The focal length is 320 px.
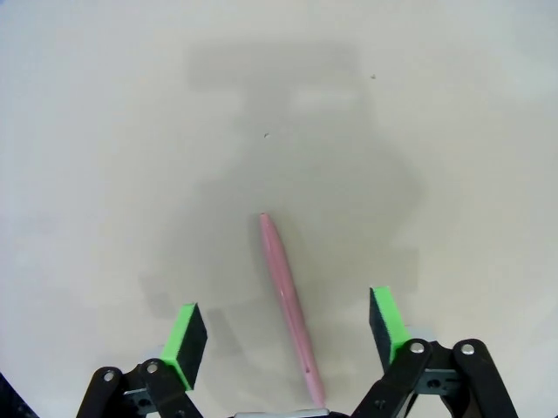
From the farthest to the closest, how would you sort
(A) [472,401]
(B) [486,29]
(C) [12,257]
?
(C) [12,257] → (B) [486,29] → (A) [472,401]

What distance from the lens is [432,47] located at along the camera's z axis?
127 mm

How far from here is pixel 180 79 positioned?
0.13 meters

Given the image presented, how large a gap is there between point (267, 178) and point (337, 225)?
41mm

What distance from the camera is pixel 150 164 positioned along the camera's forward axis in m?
0.15

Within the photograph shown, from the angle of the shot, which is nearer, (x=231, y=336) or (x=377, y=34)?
(x=377, y=34)

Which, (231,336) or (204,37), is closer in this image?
(204,37)

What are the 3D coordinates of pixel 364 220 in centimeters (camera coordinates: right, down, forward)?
(4.1, 0.3, 15.4)

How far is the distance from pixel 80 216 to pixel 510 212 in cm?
24.8

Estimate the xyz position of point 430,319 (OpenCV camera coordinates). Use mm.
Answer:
(91, 63, 172)

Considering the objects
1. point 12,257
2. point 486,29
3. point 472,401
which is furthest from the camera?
point 12,257

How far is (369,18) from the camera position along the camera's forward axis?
0.12 m

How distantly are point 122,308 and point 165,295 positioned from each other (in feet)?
0.11

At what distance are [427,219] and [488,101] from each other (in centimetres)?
7.2

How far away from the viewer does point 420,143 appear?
0.464 ft

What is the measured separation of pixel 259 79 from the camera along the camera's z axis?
0.441ft

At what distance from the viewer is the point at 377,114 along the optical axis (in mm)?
138

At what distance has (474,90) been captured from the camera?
0.433 feet

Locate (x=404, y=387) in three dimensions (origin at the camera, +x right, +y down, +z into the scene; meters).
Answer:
(0.036, 0.051, 0.079)

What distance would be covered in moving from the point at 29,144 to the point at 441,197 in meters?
0.24

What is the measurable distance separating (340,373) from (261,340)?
0.06 meters

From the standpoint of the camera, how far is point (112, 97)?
0.14 m
